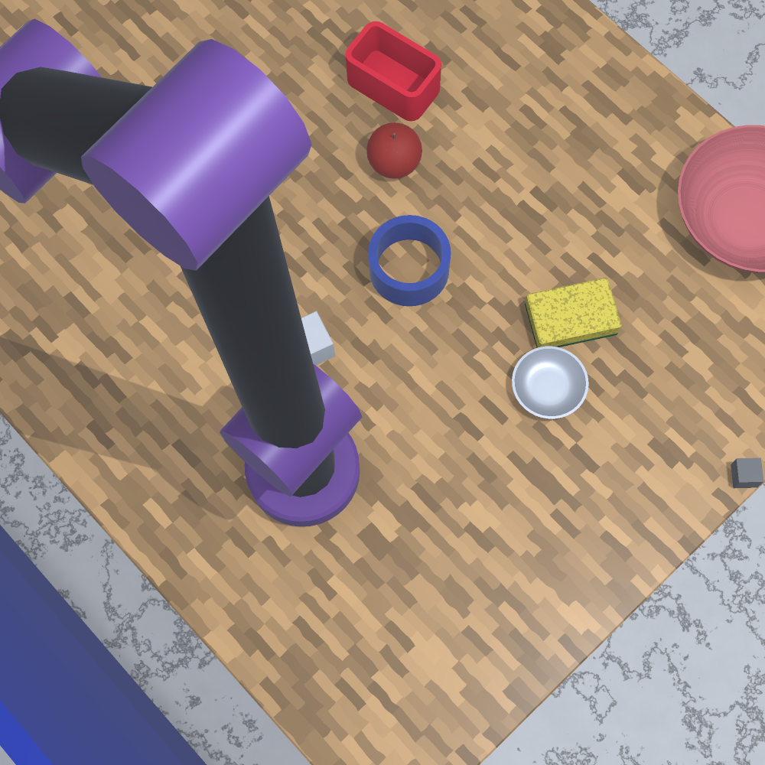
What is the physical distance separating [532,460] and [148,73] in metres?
0.683

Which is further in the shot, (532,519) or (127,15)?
(127,15)

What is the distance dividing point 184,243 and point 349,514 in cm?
74.4

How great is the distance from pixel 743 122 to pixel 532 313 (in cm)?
110.6

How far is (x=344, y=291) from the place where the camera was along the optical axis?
5.209 ft

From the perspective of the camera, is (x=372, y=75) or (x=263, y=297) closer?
(x=263, y=297)

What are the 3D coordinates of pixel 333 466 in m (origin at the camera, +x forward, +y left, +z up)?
(1.471, 0.053, -0.092)

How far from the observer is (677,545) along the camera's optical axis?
1.488 m

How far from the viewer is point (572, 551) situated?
1487 millimetres

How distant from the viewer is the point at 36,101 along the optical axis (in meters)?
0.951

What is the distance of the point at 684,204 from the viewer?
1.576 meters

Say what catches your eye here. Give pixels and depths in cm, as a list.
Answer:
- bin (393, 70): 167.7 cm
- block (747, 473): 148.5 cm

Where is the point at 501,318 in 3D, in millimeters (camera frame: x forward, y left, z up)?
(1575, -139, 75)

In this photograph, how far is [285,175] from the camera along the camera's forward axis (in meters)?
0.847

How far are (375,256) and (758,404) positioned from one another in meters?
0.470

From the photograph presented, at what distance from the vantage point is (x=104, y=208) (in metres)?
1.625

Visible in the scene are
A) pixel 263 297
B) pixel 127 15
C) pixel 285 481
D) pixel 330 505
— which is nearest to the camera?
pixel 263 297

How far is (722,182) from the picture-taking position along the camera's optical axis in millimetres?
1618
